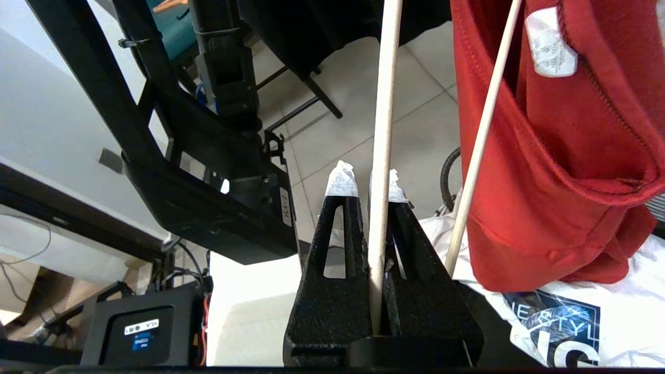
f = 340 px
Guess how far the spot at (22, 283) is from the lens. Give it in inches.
59.4 inches
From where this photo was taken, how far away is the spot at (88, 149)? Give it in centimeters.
127.7 centimeters
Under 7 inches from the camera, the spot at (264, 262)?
no
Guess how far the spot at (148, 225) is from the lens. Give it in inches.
53.8 inches
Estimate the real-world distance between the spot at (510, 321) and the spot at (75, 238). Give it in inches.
56.4 inches
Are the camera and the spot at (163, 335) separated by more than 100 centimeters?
no
